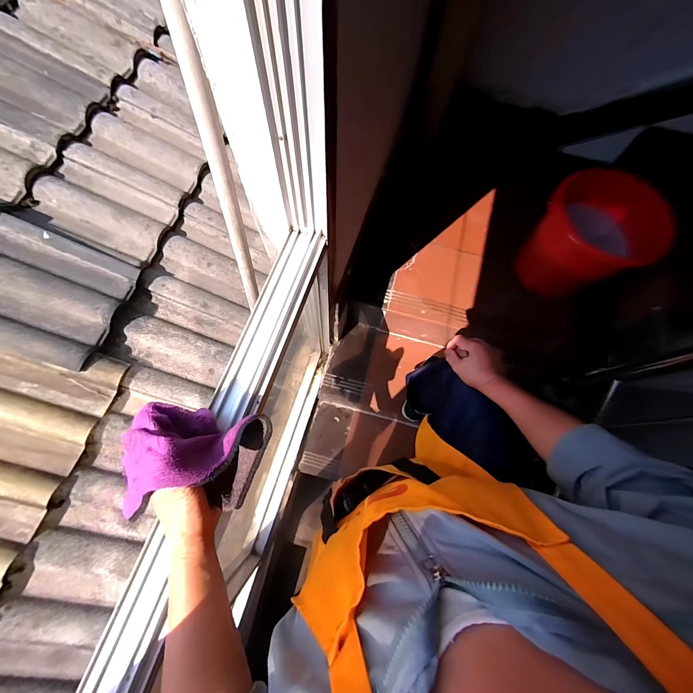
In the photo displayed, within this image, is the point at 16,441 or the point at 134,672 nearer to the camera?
the point at 134,672

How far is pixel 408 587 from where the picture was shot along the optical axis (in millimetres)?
230

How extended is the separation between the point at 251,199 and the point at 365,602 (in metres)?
0.606

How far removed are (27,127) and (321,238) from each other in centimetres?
102.5

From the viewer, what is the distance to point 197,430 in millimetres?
365

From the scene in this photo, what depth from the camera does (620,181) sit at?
84.2cm

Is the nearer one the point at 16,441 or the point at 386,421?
the point at 16,441

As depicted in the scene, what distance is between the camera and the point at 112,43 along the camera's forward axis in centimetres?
100.9

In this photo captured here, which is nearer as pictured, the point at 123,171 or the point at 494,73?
the point at 123,171

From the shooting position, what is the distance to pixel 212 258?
1.036m

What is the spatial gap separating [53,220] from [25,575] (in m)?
0.956

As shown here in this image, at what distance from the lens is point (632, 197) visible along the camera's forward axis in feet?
2.662

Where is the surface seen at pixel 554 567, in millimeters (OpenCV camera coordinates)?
(143, 152, 205)

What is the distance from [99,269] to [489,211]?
129.9cm

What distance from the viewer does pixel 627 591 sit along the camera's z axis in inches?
6.93

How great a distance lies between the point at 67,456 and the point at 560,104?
2002mm

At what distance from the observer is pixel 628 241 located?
0.866 meters

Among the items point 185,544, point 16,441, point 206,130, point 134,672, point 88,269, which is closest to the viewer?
point 185,544

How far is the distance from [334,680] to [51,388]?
100.3 centimetres

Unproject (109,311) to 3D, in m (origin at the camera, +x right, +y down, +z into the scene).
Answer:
(-0.669, -0.099, 0.843)

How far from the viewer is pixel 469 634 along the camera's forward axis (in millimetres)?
182

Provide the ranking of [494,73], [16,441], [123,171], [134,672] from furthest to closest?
1. [494,73]
2. [123,171]
3. [16,441]
4. [134,672]

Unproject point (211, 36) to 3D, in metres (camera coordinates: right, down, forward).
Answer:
(-0.150, -0.345, 0.331)
